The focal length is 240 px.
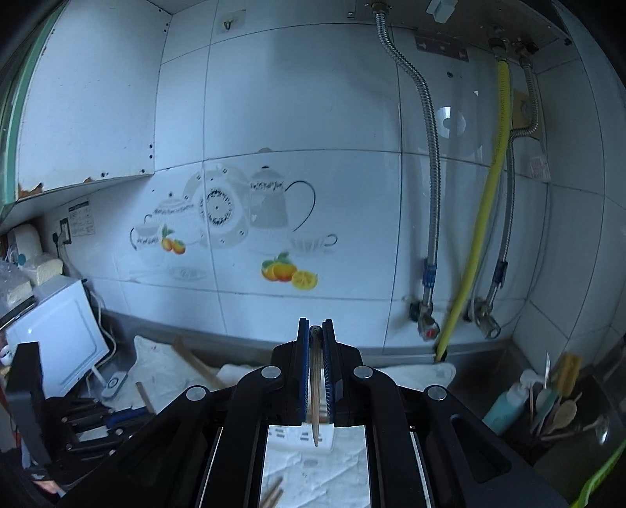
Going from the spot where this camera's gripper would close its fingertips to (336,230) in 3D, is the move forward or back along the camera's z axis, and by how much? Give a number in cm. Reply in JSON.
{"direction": "forward", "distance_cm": 24.9}

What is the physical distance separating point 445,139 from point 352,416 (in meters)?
0.39

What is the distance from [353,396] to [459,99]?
43.8 cm

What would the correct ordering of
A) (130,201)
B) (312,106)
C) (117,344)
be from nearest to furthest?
(312,106) < (130,201) < (117,344)

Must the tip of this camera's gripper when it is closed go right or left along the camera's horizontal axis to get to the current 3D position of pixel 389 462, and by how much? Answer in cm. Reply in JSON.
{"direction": "right", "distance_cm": 1.7}

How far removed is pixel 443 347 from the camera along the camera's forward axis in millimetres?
407

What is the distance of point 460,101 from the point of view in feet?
0.88

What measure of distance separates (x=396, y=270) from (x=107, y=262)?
0.70 meters

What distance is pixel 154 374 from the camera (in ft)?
1.54

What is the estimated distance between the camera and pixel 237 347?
46.4 cm

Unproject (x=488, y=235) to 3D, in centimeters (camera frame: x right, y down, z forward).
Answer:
(28.3, -4.8, 30.9)

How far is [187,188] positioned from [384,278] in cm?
38.5

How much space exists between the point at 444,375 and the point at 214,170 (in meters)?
0.59

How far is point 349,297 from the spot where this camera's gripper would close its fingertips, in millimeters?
295

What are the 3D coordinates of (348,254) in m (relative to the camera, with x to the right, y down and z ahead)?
(0.059, -0.018, 0.389)

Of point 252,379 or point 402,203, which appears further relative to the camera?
point 402,203

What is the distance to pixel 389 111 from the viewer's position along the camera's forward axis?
0.30 metres

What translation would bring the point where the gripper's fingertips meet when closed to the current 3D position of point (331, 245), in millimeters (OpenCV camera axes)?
(29, -70, 258)

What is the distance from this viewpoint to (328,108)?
310mm

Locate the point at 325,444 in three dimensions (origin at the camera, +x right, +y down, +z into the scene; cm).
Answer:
(2.2, 29.7, 31.7)

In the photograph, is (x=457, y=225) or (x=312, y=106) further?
(x=457, y=225)

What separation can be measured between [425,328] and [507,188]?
0.27 m

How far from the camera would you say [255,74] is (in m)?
0.30

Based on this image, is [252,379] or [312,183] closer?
[252,379]

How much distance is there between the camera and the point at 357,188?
1.149 feet

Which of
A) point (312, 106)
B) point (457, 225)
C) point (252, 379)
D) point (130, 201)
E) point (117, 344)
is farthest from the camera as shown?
point (117, 344)

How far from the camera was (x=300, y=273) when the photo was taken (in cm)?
41.2
